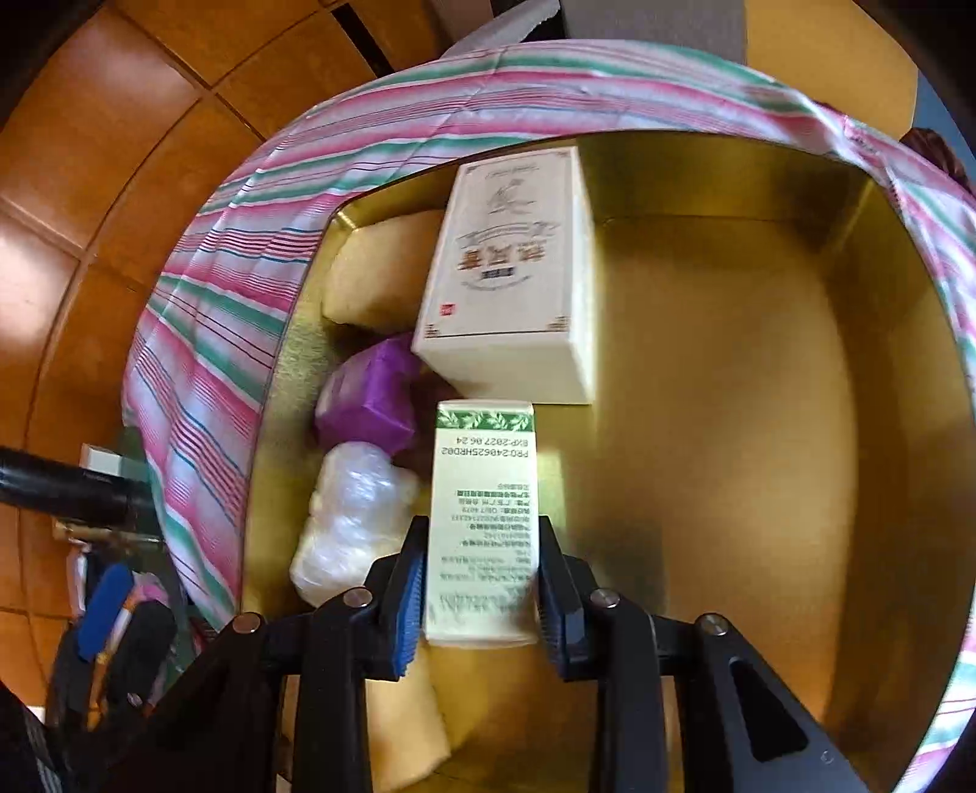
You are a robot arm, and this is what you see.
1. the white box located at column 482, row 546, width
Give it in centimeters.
Approximately 2.8 cm.
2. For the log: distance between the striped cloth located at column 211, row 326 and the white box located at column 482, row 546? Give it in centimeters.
I'd say 31.4 cm.
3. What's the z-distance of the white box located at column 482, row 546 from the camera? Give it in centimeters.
I'd say 9.1 cm.
